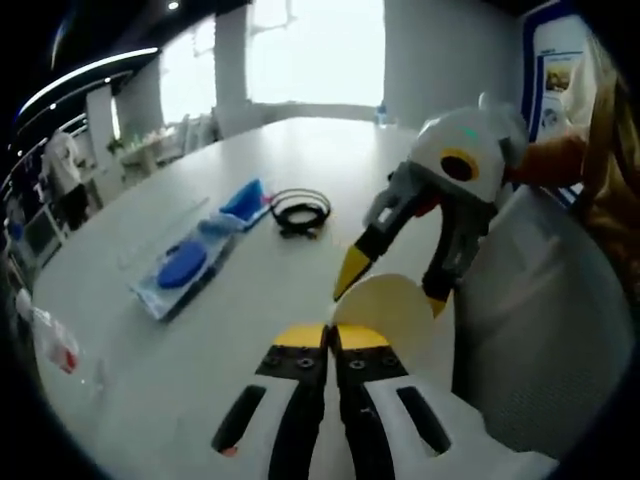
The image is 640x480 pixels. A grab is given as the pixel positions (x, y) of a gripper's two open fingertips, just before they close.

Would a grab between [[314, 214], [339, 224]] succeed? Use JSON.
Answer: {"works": true}

